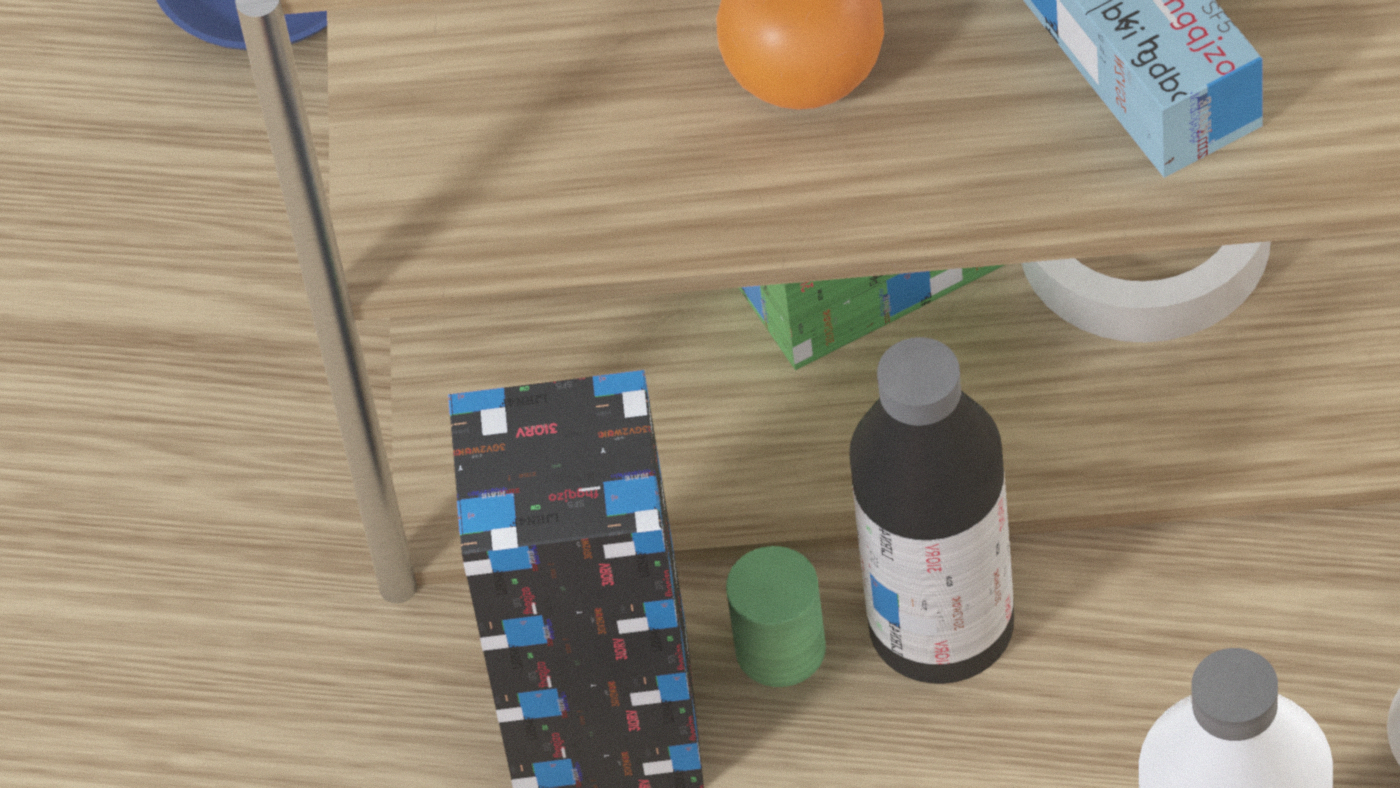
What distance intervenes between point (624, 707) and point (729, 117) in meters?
0.22

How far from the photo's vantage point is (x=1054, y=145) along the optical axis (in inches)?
83.50

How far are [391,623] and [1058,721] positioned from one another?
266 millimetres

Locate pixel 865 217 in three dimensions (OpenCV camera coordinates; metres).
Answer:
(0.061, -0.065, 2.110)

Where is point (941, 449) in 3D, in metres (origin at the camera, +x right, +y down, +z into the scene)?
(0.089, 0.020, 2.108)

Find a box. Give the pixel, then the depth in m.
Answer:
(576,583), 2.076 m

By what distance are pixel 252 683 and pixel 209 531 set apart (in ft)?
0.24

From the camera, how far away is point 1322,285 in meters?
2.30

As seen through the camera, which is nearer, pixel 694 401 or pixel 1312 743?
pixel 1312 743

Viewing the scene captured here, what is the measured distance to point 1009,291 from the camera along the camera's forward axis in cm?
231.1

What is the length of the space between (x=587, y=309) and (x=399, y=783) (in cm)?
22.4

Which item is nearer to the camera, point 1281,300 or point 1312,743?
point 1312,743

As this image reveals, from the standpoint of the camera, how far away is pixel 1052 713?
87.06 inches

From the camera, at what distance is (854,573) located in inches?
88.74

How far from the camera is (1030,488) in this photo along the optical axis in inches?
88.89

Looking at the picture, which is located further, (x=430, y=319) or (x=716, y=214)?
(x=430, y=319)

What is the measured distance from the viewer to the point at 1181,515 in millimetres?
2252

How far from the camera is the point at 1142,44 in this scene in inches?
82.28

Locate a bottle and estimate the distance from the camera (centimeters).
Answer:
(932,520), 212.6 centimeters
